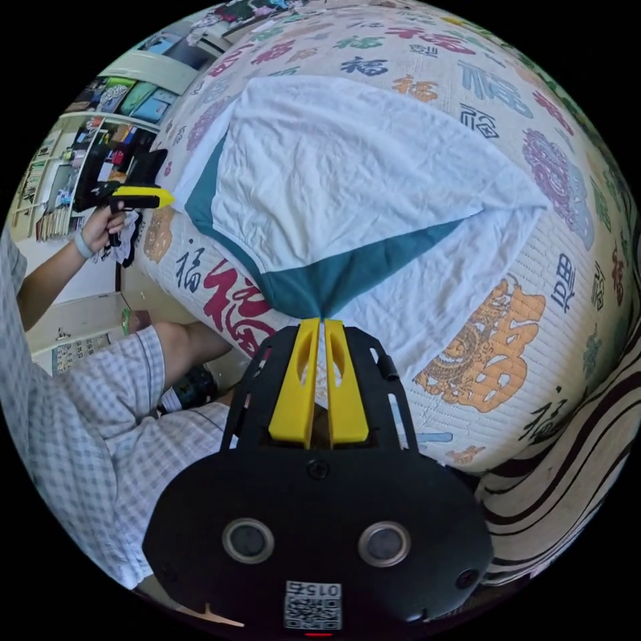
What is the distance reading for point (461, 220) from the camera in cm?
13.7

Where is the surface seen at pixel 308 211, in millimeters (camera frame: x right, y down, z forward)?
(-15, -128, 188)

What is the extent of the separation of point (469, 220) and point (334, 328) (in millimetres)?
174

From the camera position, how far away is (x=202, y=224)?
9.69 inches

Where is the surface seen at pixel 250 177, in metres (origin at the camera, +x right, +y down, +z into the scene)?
(-0.100, -0.205, 0.201)

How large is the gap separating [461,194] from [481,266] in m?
0.076

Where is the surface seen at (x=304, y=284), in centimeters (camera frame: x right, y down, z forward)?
(-2.0, -4.8, 20.9)

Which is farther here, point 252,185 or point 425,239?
point 252,185

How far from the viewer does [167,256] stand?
0.992 feet

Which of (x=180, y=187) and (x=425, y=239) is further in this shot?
(x=180, y=187)

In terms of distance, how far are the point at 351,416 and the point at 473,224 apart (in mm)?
204

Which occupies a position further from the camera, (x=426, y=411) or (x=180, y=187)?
(x=180, y=187)

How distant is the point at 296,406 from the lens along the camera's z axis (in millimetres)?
68

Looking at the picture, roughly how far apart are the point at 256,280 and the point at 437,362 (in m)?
0.236

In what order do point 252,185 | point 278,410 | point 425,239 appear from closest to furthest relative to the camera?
point 278,410, point 425,239, point 252,185

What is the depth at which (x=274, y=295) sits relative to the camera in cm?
22.2

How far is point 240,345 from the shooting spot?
275 mm

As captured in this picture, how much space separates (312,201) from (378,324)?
15.4 cm

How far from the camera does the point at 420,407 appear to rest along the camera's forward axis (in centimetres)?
19.1

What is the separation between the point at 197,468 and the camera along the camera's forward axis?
1.60 inches

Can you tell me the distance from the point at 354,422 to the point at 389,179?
0.693 ft

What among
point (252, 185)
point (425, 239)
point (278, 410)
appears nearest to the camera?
point (278, 410)

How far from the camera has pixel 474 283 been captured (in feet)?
0.482
